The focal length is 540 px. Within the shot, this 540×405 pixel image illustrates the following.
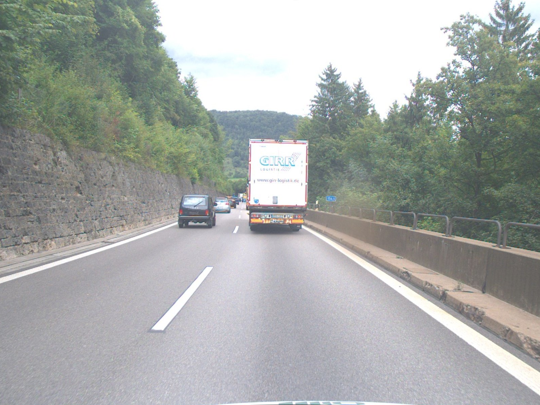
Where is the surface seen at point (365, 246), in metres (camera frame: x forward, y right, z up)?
(16.36, 2.87, -1.26)

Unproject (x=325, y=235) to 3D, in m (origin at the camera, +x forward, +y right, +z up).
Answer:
(23.27, 2.36, -1.33)

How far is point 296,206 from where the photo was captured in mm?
22829

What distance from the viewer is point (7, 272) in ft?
36.5

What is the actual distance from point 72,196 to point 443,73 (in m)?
15.1

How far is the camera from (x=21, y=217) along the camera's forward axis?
45.2 feet

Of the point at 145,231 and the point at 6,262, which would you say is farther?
the point at 145,231

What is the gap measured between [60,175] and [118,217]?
5.64 metres

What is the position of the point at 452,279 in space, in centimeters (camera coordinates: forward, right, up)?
(964, 326, -132)

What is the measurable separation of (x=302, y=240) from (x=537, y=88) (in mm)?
9134

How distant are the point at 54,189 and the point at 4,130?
271 centimetres

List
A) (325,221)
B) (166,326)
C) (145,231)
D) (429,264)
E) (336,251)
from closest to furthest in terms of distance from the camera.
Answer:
(166,326)
(429,264)
(336,251)
(145,231)
(325,221)

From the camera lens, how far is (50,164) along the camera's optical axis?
16.5m

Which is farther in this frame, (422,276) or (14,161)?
(14,161)

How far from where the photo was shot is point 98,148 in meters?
22.0

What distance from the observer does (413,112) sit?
42712 millimetres

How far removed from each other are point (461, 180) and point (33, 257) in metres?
21.3

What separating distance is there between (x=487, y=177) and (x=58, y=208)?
17864mm

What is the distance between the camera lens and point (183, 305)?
7.92m

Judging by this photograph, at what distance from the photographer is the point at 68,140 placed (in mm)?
18308

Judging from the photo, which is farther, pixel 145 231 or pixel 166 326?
pixel 145 231

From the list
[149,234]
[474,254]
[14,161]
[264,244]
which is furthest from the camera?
[149,234]

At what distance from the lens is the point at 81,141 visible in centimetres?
2034
